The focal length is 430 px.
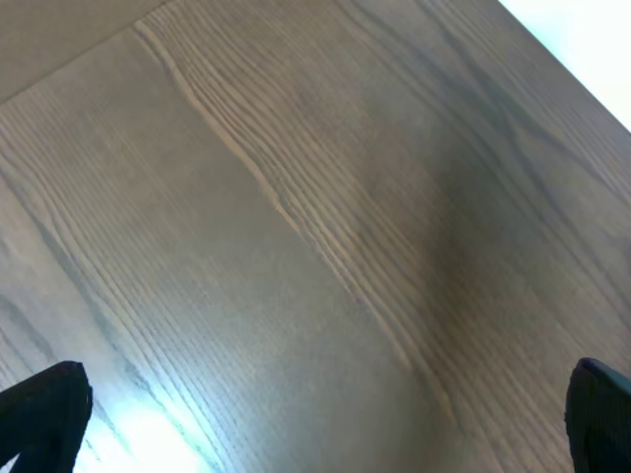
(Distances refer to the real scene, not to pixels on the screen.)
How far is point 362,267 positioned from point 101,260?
246mm

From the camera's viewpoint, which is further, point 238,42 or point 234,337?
point 238,42

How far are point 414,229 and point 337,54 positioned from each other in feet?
0.68

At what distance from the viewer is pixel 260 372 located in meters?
0.38

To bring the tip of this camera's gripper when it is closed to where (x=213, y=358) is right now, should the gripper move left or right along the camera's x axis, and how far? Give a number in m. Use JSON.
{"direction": "left", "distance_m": 0.086}

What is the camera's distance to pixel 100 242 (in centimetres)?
39.1

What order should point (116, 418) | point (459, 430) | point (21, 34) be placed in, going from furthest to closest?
1. point (21, 34)
2. point (459, 430)
3. point (116, 418)

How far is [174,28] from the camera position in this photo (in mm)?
451

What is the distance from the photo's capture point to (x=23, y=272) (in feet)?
1.24

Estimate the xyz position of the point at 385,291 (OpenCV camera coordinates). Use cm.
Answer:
(6.7, 5.2, 41.4)

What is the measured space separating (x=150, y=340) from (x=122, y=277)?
0.210 ft

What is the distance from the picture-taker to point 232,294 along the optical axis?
15.56 inches

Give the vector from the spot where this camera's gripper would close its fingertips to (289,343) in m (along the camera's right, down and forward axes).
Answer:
(-0.018, 0.065, 0.297)

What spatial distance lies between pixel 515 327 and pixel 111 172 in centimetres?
42.2

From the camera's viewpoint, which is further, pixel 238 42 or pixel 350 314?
pixel 238 42

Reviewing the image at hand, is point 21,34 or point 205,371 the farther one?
point 21,34

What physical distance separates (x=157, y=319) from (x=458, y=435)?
29.3 centimetres

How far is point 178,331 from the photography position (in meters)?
0.38

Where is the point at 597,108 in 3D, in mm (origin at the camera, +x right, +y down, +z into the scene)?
(313, -143, 489)

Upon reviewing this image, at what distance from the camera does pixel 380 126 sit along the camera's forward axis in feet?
1.49

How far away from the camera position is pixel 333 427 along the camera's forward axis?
0.38 metres

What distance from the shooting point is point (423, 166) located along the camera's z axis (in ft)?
1.47

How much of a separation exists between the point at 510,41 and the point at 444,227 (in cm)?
24.1

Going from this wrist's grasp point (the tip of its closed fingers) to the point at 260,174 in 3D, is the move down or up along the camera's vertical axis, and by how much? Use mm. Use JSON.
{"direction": "up", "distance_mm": 96}

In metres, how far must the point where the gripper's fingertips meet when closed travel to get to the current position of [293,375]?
0.31

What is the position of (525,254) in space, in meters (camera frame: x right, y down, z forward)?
(0.210, 0.018, 0.440)

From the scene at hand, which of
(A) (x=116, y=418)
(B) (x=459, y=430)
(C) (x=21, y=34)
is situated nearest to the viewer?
(A) (x=116, y=418)
